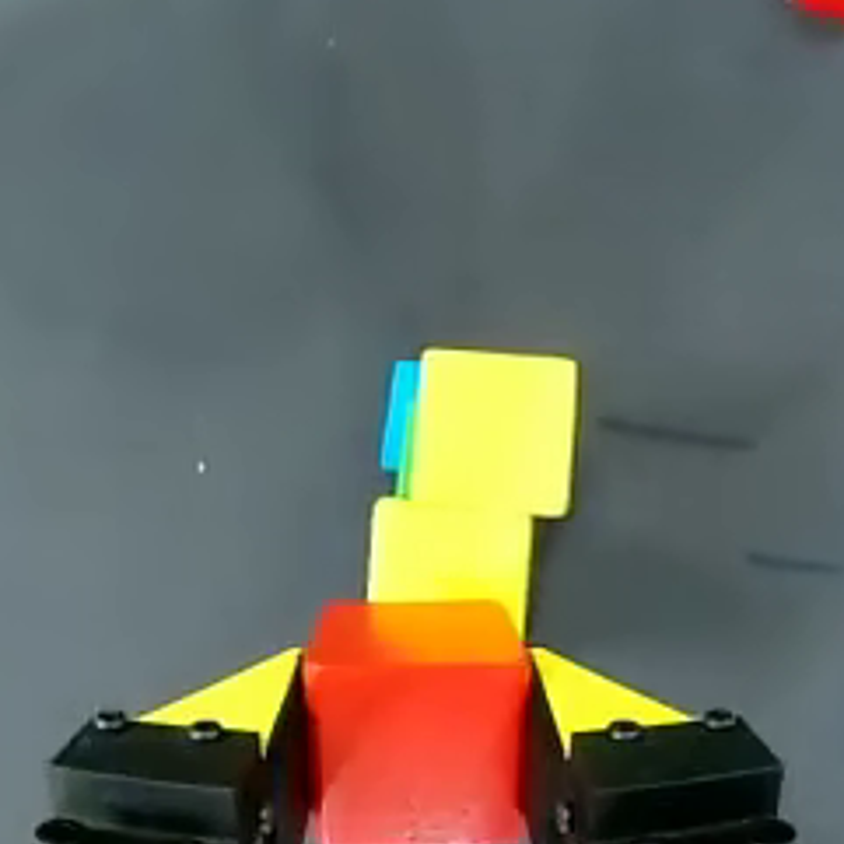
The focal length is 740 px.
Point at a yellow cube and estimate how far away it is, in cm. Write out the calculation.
Location: (495, 418)
Edges: (415, 425), (572, 439)
Span in the image = √((572 - 415)² + (439 - 425)²) = 158 px
Real span ≈ 3.0 cm
Depth = focal length × real span / span in the image = 740 × 3.0 / 158 = 14.1 cm
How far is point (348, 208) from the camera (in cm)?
23.1
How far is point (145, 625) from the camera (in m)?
0.219
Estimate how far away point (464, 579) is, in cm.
13.5
